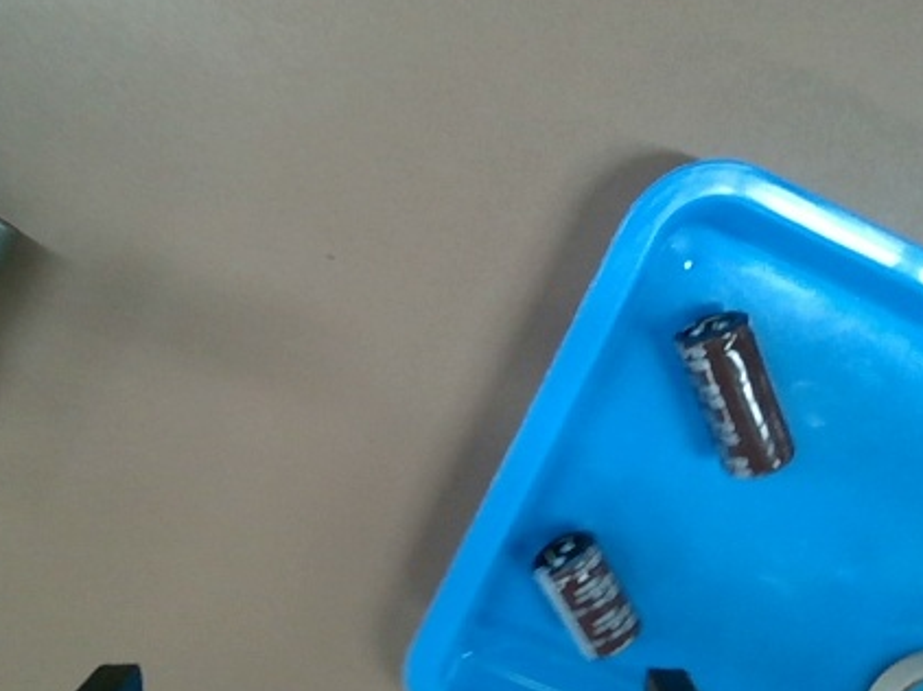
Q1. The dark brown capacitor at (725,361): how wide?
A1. To grasp the dark brown capacitor at (725,361), the gripper must open about 2.7 centimeters.

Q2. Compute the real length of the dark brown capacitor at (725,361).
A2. The longest measurement of the dark brown capacitor at (725,361) is around 6.4 centimeters.

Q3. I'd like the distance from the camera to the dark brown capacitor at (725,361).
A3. From the lens, the dark brown capacitor at (725,361) is about 31.8 centimeters away.

